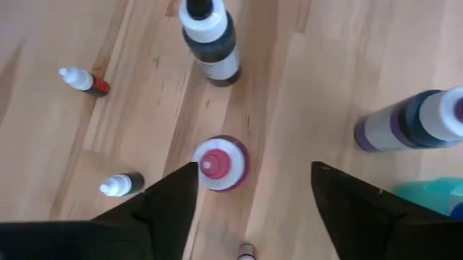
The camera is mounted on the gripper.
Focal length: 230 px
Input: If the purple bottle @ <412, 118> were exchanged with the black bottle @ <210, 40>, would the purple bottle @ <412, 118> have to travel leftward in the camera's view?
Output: yes
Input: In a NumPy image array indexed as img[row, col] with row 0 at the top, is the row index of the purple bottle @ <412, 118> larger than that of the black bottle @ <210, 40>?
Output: yes
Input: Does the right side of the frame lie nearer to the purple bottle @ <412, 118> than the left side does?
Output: yes
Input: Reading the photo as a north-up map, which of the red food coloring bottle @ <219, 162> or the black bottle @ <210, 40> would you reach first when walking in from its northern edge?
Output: the black bottle
